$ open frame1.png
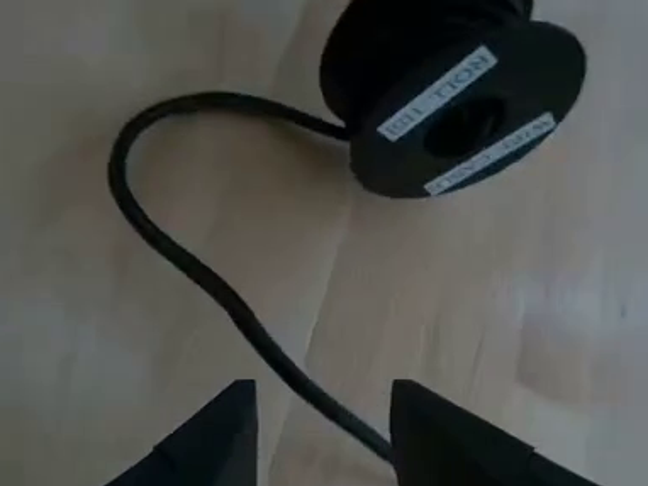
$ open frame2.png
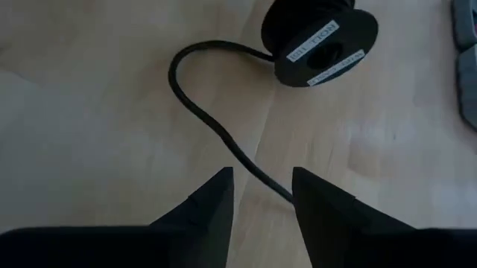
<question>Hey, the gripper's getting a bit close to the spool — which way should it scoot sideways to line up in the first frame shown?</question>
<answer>right</answer>
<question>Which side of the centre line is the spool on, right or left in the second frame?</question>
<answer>right</answer>
